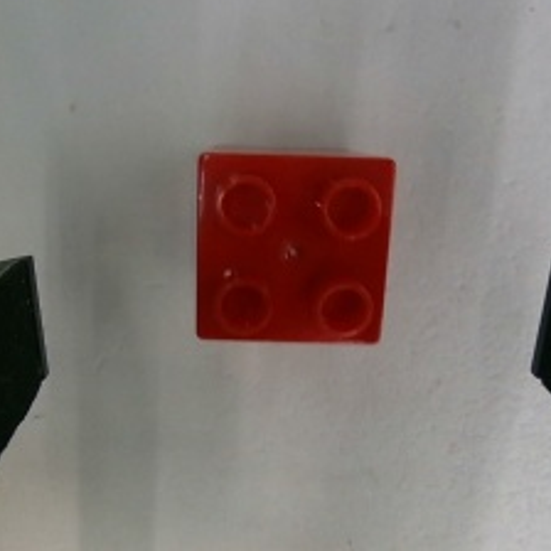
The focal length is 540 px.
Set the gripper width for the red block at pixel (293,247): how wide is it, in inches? Probably around 1.2 inches.
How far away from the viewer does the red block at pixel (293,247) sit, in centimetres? Maybe 8.9 centimetres.
